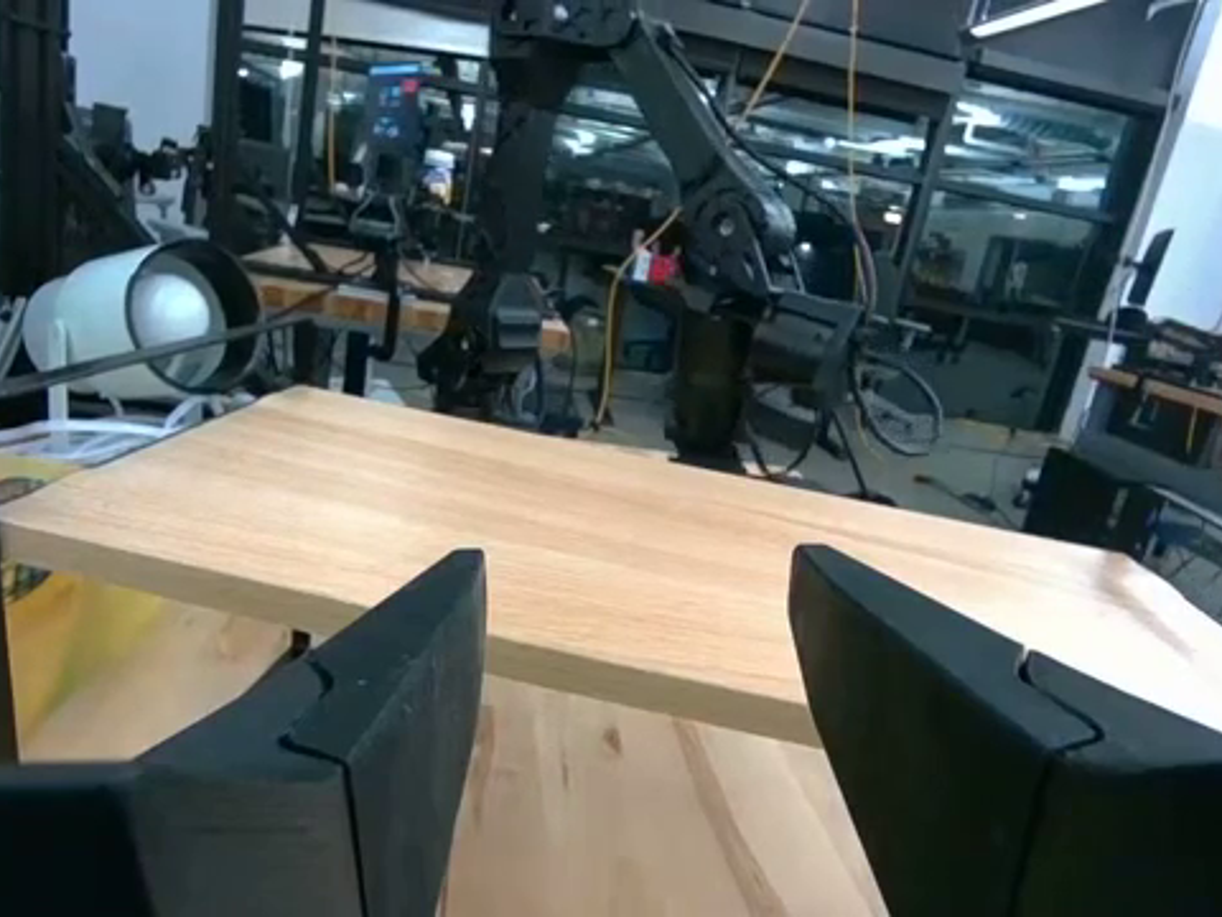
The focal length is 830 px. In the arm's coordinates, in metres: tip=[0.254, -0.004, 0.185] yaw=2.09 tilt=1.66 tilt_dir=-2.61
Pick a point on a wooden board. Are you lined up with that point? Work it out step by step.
Wooden board: pixel (281, 513)
Where the gripper would land, going straight down: below the picture
Offset right in the picture ≈ -0.098 m
Offset up in the picture ≈ 0.154 m
Picture right, in the arm's axes = (cos(yaw), sin(yaw)) = (cos(2.09), sin(2.09)) = (-0.496, 0.868)
Picture up, in the arm's axes = (-sin(yaw), cos(yaw)) = (-0.868, -0.496)
Move = offset right × picture right + offset up × picture up = -0.098 × (-0.496, 0.868) + 0.154 × (-0.868, -0.496) = (-0.085, -0.161) m
Target = tip + move = (0.254, -0.004) + (-0.085, -0.161) = (0.169, -0.165) m
Distance to move = √((-0.085)² + (-0.161)²) = 0.182 m
Lined up (within 0.02 m)? 0.182 ≥ 0.02, so no
